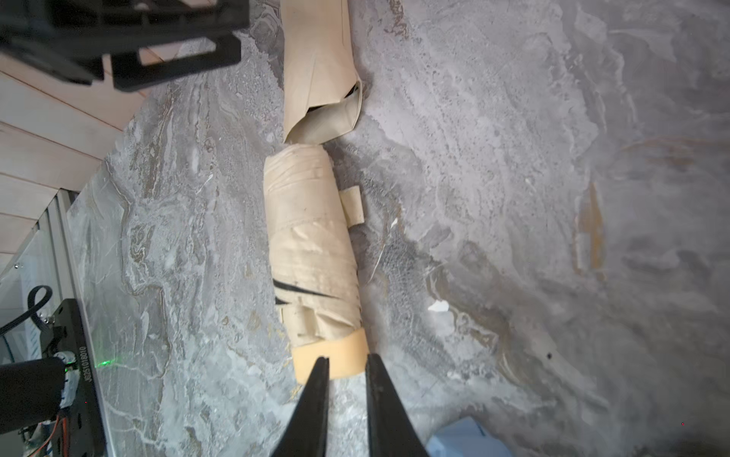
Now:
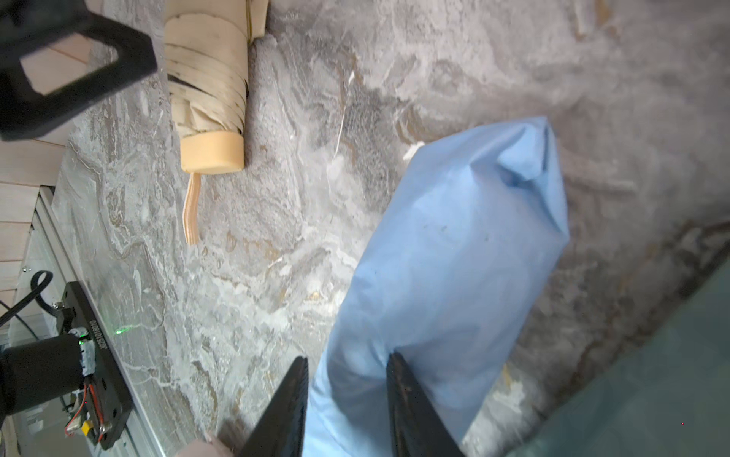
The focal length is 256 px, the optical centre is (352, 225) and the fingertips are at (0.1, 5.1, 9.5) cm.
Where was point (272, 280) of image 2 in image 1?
[288, 373]
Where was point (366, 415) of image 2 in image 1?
out of view
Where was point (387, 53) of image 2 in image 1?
[428, 216]
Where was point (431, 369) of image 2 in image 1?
out of view
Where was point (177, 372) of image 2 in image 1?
[166, 432]
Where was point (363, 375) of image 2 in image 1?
out of view
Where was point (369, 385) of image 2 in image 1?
out of view
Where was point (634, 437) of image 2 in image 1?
out of view
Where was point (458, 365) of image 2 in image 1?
out of view
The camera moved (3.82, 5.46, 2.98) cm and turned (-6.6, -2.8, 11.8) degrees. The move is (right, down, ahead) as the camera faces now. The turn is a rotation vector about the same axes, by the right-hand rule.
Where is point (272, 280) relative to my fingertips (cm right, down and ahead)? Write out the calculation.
In image 1: (288, 373)
Lens distortion: small, but non-square pixels can throw off triangulation
Depth ≈ 18.5 cm
Right of the camera ≈ -5.8 cm
Down from the camera ≈ 3.7 cm
Offset = (right, down, depth) − fingertips = (-5.8, 3.7, 18.5) − (0.1, 5.1, 9.5) = (-5.9, -1.4, 9.0) cm
Between the fingers? no
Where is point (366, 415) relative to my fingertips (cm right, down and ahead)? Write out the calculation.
In image 1: out of view, so can't triangulate
Depth ≈ 9.6 cm
Right of the camera ≈ 0.5 cm
Down from the camera ≈ 6.6 cm
Offset = (right, down, depth) − fingertips = (0.5, 6.6, 9.6) − (0.1, 5.1, 9.5) = (0.4, 1.5, 0.1) cm
Between the fingers? maybe
